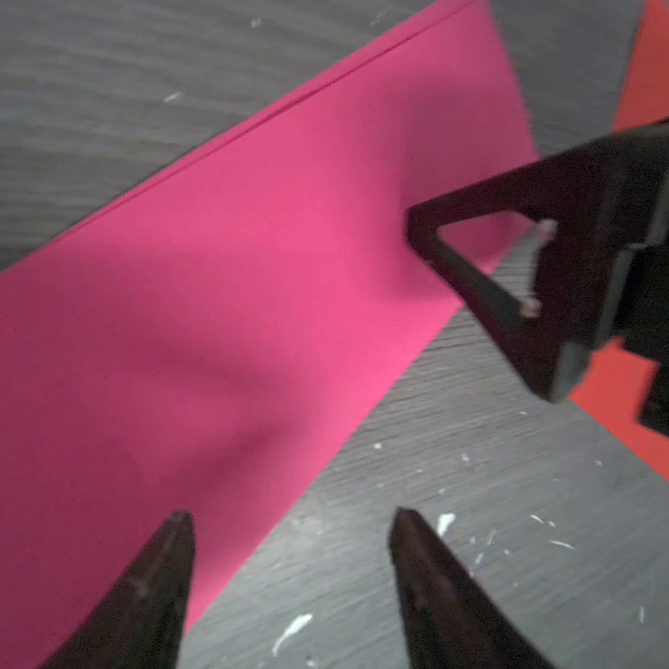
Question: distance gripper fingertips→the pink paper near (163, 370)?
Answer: 5.4 centimeters

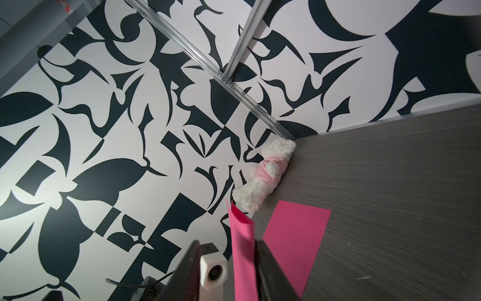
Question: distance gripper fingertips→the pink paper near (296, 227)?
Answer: 42.3 centimeters

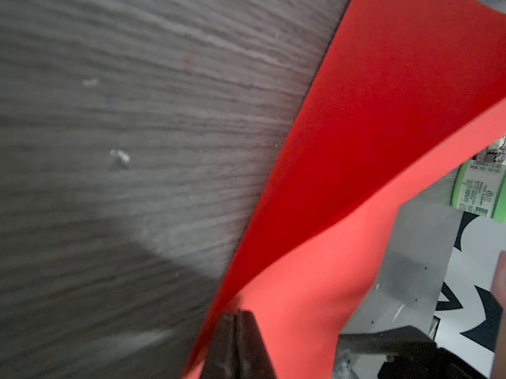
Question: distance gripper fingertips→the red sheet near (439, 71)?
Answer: 10.5 centimeters

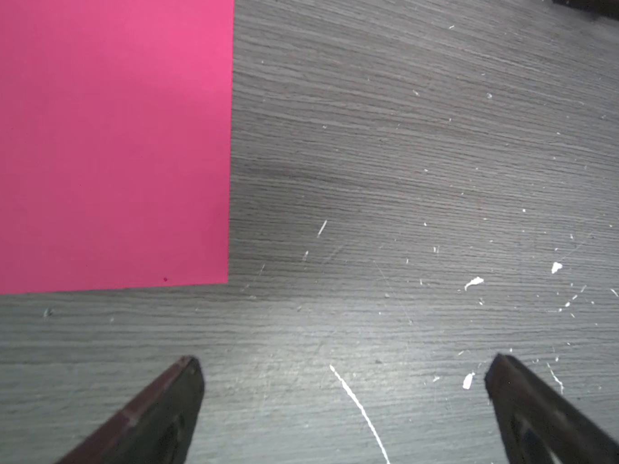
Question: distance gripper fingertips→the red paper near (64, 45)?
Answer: 18.9 centimeters

